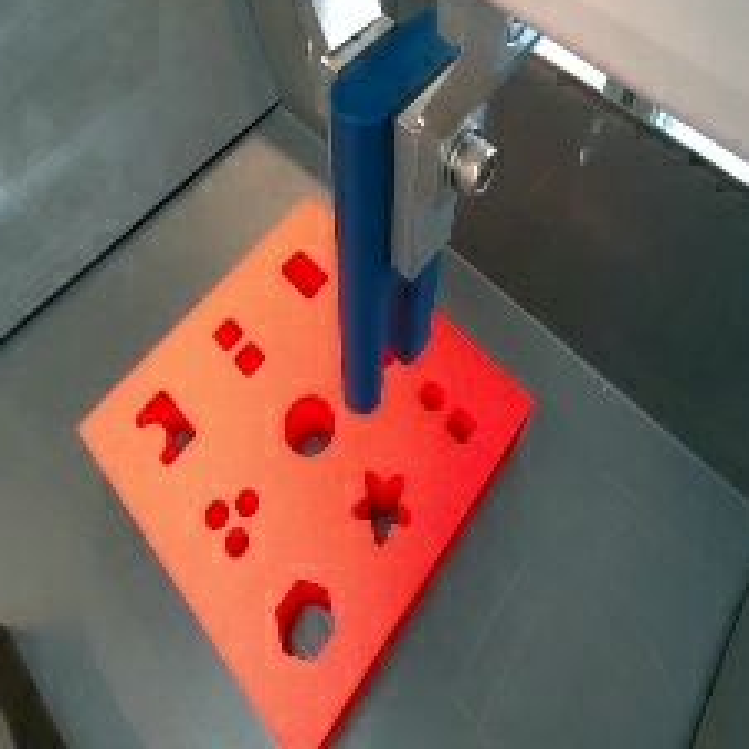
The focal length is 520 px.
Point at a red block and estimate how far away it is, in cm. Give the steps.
Position in the image: (233, 445)
Edges: (169, 334), (422, 587)
Size in the image = √((422 − 169)² + (587 − 334)²) = 358 px
Physical size ≈ 22.8 cm
Distance from the camera = focal length × physical size ÷ size in the image = 520 × 22.8 ÷ 358 = 33.1 cm
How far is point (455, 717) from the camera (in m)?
0.325
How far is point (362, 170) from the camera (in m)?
0.121
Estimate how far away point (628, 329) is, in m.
0.399
